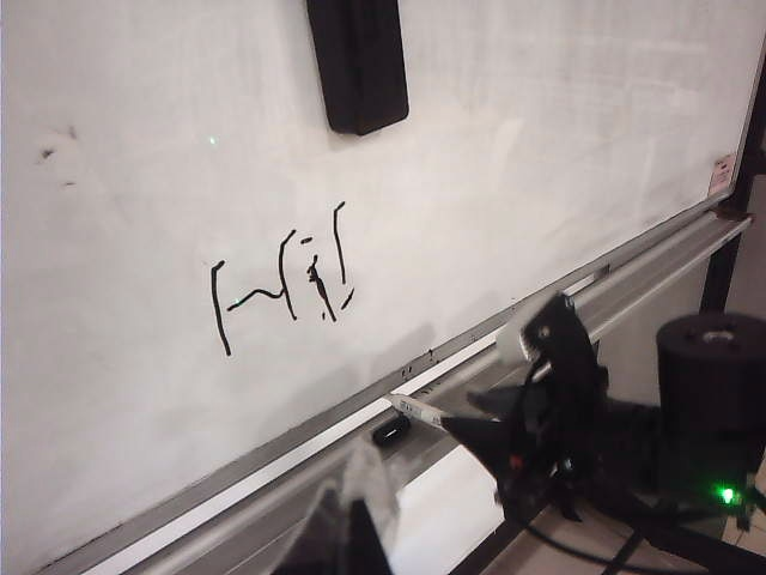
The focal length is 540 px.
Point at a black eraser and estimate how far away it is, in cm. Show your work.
Pixel: (357, 61)
Edge pixels: (318, 69), (403, 61)
Size in pixels = √((403 − 318)² + (69 − 61)²) = 85 px
Physical size ≈ 5.3 cm
Distance = focal length × physical size ÷ size in pixels = 540 × 5.3 ÷ 85 = 33.7 cm
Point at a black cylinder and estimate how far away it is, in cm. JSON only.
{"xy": [712, 383], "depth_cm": 28.2}
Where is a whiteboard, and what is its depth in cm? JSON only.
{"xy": [539, 144], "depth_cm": 52.7}
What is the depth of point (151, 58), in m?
0.267
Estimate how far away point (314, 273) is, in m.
0.382
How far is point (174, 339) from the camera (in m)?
0.323
